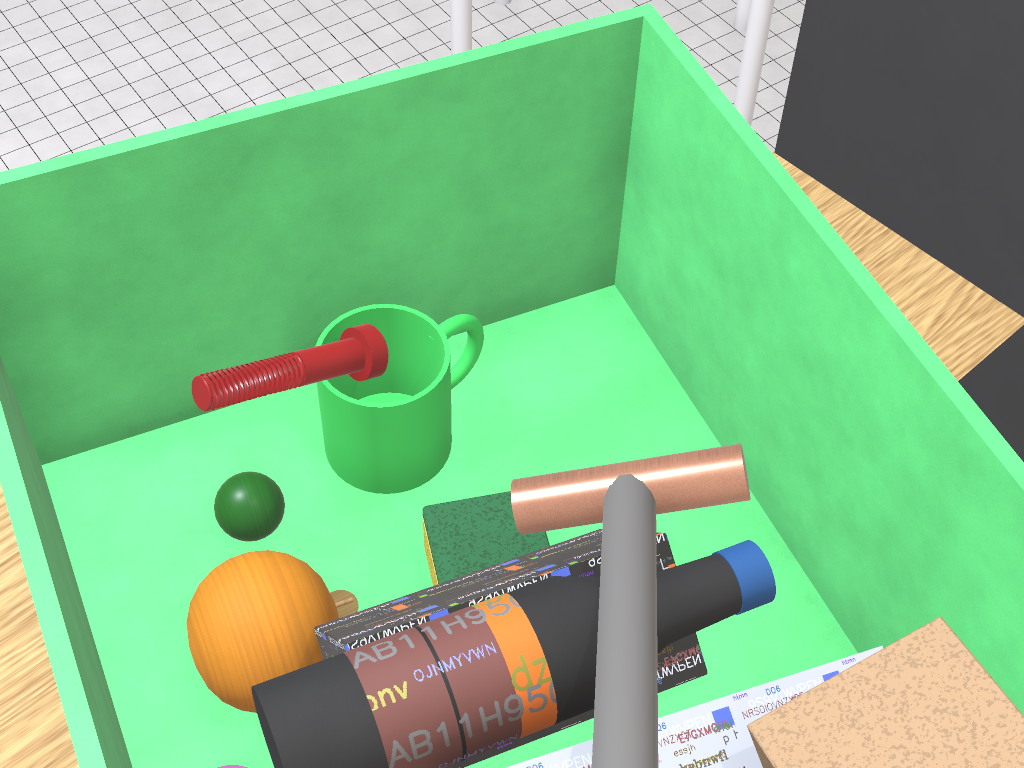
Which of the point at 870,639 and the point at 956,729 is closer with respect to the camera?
the point at 956,729

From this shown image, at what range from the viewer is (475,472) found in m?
0.893

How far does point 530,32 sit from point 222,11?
0.483 metres

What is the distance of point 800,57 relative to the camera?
1260 millimetres

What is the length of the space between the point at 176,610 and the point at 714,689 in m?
0.299

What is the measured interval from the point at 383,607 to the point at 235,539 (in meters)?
0.157

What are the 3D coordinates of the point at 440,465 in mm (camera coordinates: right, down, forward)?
(-43, 49, 890)

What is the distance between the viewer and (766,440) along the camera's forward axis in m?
0.847

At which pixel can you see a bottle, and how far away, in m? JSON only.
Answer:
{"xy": [483, 670], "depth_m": 0.613}

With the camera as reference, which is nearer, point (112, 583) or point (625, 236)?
point (112, 583)

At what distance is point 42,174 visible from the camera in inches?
28.97

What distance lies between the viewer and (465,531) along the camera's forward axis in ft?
2.693

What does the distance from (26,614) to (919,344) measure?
1.645ft

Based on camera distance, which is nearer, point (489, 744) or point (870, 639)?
point (489, 744)

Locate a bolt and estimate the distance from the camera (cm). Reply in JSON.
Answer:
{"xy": [295, 369], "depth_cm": 80.4}

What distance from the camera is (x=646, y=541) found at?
0.655 metres

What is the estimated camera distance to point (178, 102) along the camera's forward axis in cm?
219.0

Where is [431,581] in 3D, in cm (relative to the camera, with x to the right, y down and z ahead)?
(-4.6, 11.2, 84.4)

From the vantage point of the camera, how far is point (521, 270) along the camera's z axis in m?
0.943
